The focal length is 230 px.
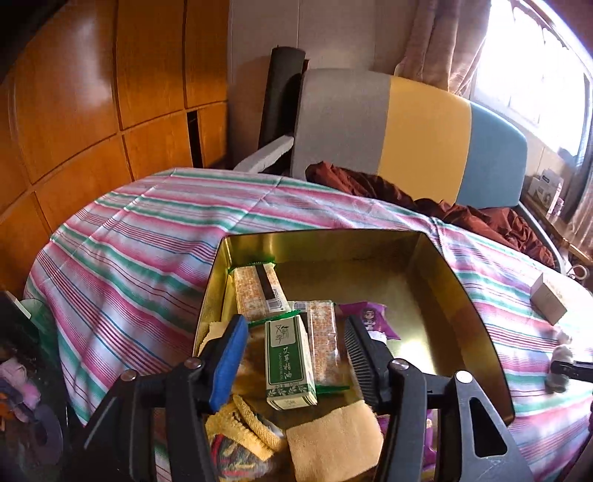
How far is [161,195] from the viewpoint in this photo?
0.463 meters

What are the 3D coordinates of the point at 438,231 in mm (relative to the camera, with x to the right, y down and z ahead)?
(276, -54, 375)

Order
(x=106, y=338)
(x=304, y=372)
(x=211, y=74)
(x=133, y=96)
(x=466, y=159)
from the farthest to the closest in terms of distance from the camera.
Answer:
(x=211, y=74) → (x=466, y=159) → (x=133, y=96) → (x=106, y=338) → (x=304, y=372)

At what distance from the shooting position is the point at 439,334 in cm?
22.2

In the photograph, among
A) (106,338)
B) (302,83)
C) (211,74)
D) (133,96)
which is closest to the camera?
(106,338)

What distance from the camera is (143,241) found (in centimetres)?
34.0

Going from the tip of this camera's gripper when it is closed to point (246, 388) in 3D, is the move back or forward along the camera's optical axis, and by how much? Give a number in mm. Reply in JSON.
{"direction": "forward", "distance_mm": 29}

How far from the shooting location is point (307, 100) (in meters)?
0.800

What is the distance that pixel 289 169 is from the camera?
971 millimetres

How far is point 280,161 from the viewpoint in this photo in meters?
0.954

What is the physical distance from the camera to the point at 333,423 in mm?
127

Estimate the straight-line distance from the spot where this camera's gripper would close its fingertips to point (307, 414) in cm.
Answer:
10.9

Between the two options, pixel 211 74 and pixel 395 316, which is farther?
pixel 211 74

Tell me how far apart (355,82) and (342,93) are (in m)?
0.080

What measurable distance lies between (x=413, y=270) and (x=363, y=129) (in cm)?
73.7

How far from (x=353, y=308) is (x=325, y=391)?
9.1cm

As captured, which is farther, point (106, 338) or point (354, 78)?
point (354, 78)

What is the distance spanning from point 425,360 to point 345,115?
35.88 inches

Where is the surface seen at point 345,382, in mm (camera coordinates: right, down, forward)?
(43, 106, 171)

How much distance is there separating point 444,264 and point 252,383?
0.824 feet

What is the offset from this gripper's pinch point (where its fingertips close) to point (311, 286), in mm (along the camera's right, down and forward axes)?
(21, -1, 148)

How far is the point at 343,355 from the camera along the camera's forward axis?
0.193 metres

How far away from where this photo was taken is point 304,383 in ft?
0.453

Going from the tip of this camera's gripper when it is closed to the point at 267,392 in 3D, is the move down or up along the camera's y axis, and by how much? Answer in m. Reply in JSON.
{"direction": "down", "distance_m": 0.058}

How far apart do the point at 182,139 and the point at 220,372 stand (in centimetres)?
110.6

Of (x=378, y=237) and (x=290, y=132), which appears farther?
(x=290, y=132)

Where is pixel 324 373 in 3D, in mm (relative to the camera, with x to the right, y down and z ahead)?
(25, 97, 176)
